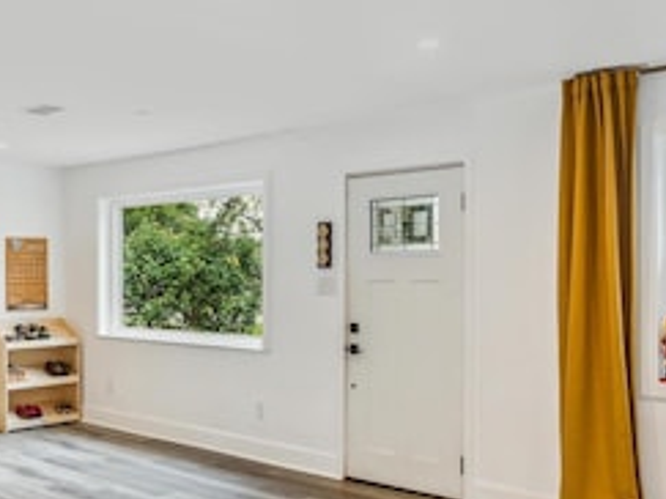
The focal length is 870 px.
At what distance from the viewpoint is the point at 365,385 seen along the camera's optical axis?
5600 millimetres

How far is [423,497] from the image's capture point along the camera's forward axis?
522 cm

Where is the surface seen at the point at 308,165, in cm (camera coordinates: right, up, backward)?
(-18, 57, -599)

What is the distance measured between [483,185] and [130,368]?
12.0 feet

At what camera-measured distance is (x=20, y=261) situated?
25.0 ft

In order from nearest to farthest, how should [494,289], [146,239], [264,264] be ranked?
[494,289], [264,264], [146,239]

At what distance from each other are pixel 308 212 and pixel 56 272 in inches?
121

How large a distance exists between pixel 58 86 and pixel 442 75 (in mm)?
2007

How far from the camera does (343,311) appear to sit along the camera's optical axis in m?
5.71

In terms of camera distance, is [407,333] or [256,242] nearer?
[407,333]

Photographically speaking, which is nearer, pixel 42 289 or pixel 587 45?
pixel 587 45

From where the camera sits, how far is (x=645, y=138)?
4391 millimetres

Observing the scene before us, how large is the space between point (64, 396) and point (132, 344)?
99cm

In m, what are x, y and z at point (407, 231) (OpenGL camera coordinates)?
(0.45, 0.11, -5.46)

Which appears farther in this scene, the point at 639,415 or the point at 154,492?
the point at 154,492

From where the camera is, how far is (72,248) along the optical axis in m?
7.80

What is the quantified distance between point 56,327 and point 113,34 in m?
4.64

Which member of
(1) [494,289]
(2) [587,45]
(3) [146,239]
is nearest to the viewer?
(2) [587,45]

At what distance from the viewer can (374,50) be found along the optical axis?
4.01 meters

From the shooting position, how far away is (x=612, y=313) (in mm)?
4310

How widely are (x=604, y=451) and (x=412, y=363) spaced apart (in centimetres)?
134

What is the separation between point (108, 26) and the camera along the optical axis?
353 centimetres

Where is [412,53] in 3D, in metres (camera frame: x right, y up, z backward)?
(0.36, 0.90, -4.07)
